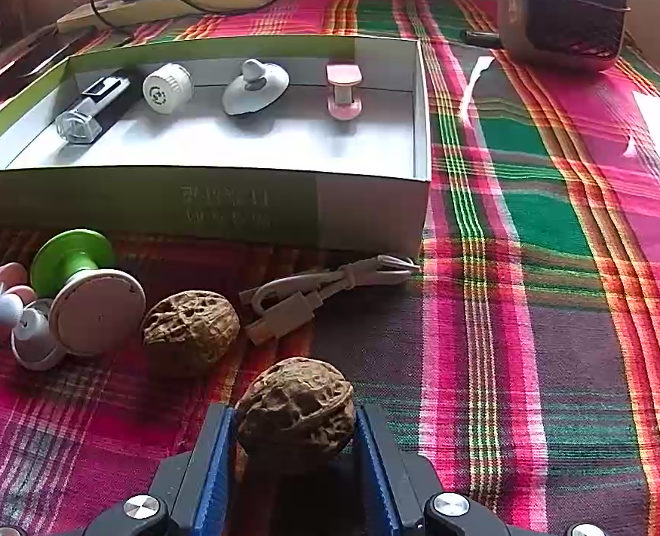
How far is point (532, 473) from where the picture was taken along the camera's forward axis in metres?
0.12

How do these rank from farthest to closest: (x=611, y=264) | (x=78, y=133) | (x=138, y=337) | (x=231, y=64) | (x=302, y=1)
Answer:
(x=302, y=1) > (x=231, y=64) > (x=78, y=133) > (x=611, y=264) > (x=138, y=337)

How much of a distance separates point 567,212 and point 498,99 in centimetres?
11.5

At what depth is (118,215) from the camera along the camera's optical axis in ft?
0.57

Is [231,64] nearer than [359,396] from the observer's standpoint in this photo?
No

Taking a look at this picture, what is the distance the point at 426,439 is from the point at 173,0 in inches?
19.56

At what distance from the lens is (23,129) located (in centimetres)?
24.0

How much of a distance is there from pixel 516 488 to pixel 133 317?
0.13m

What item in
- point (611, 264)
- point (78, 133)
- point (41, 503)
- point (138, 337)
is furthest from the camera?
point (78, 133)

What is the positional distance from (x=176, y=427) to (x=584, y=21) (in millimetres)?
383

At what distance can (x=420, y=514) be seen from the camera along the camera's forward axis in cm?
7.3

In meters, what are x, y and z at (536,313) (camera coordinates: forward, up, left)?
(0.156, -0.015, -0.075)

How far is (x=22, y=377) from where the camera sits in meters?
0.14

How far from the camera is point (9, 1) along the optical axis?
1.544ft

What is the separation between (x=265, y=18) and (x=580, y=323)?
39.0 centimetres

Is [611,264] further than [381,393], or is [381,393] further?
[611,264]

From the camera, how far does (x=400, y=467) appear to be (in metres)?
0.09

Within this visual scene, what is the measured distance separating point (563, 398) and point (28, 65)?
19.28 inches

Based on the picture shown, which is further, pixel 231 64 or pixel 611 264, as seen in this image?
pixel 231 64

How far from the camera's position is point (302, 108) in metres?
0.25

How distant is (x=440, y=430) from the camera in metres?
0.13

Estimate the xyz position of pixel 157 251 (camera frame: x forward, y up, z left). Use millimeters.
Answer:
(178, 7, 69)

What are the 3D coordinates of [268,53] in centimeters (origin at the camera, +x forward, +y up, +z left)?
(26.1, 13.1, 3.5)
